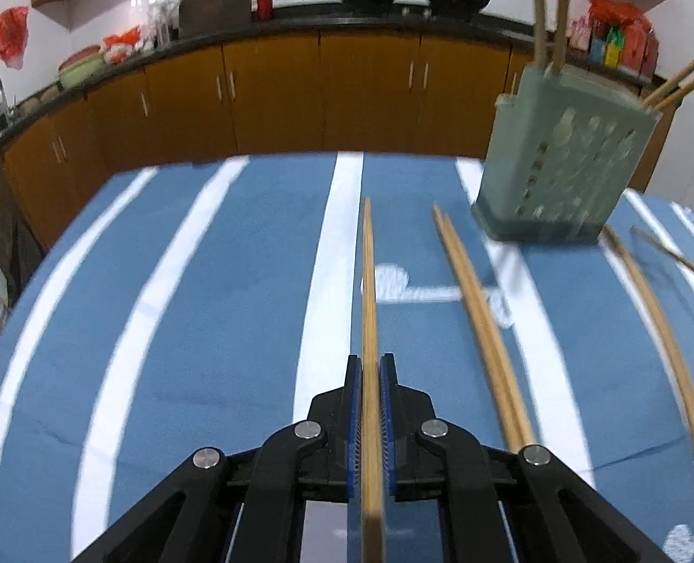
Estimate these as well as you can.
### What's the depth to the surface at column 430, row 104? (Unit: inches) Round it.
Close to 47 inches.

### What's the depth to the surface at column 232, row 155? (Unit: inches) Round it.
Close to 53 inches.

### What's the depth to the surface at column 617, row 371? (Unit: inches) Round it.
Close to 6 inches.

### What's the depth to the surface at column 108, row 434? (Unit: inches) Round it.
Close to 6 inches.

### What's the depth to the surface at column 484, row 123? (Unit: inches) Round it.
Close to 48 inches.

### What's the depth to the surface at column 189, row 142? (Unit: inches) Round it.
Close to 50 inches.

